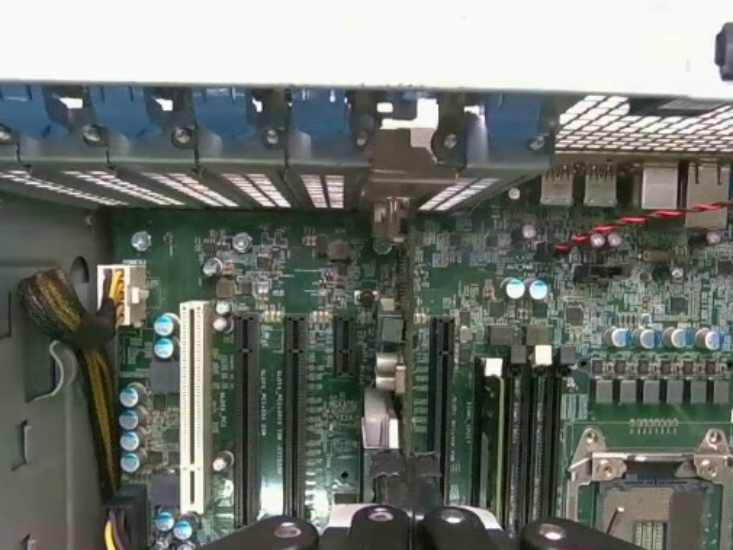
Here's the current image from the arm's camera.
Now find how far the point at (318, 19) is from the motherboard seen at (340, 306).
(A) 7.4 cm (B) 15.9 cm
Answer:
(B) 15.9 cm
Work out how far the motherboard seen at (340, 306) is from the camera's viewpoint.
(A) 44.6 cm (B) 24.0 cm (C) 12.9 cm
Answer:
(B) 24.0 cm
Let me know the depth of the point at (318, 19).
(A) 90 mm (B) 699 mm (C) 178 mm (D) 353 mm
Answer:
(A) 90 mm
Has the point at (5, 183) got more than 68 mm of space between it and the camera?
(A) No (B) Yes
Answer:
(B) Yes
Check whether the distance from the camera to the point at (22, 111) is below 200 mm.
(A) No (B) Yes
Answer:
(B) Yes
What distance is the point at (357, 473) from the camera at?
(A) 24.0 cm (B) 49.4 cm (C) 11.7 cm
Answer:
(A) 24.0 cm
